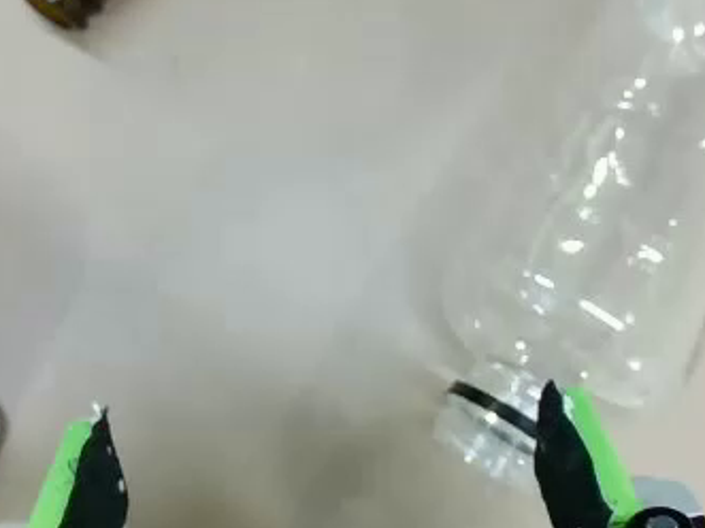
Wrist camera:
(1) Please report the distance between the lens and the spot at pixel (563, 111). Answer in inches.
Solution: Approximately 10.9 inches
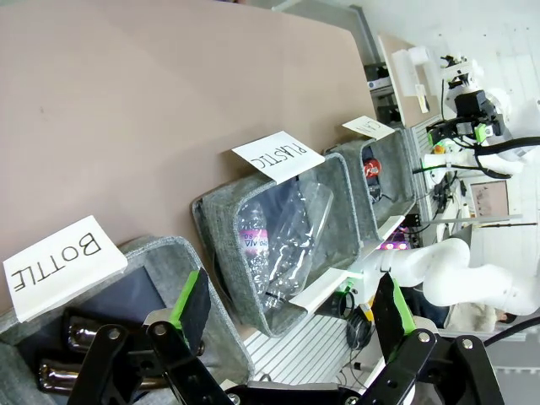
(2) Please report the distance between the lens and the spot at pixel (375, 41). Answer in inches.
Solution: Approximately 119.4 inches
